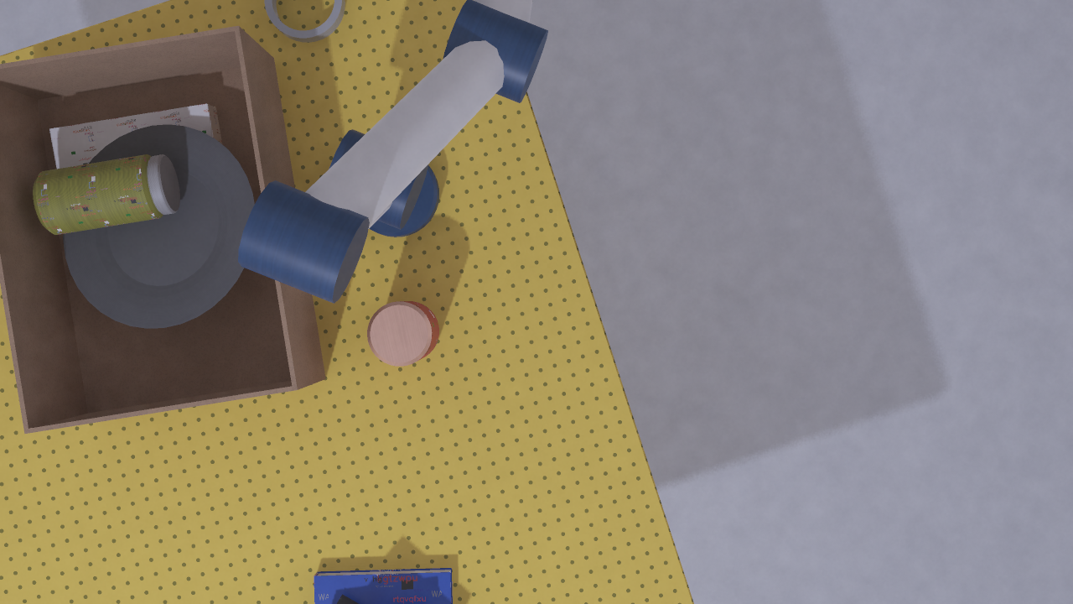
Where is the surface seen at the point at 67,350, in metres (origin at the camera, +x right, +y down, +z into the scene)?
(-0.564, 0.058, 1.394)

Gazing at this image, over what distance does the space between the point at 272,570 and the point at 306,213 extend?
615mm

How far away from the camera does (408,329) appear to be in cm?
131.7

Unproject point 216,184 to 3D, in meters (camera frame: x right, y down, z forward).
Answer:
(-0.376, -0.138, 1.361)

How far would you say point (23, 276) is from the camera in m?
1.30

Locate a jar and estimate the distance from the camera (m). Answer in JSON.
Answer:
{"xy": [106, 194], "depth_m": 1.302}

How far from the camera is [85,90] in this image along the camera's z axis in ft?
4.64

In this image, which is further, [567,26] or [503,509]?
[567,26]

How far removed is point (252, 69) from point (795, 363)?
56.19 inches

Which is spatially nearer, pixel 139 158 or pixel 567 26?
pixel 139 158

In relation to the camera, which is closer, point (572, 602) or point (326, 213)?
point (326, 213)

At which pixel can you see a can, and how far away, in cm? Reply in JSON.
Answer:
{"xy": [402, 332], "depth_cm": 131.7}

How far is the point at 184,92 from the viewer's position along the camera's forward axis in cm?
142.3

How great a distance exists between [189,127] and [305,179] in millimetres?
149

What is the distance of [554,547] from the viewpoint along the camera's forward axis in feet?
4.69

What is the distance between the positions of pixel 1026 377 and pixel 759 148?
723mm

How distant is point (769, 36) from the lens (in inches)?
93.39

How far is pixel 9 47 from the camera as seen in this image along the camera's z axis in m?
2.37

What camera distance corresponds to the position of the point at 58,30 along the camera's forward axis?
7.779 feet
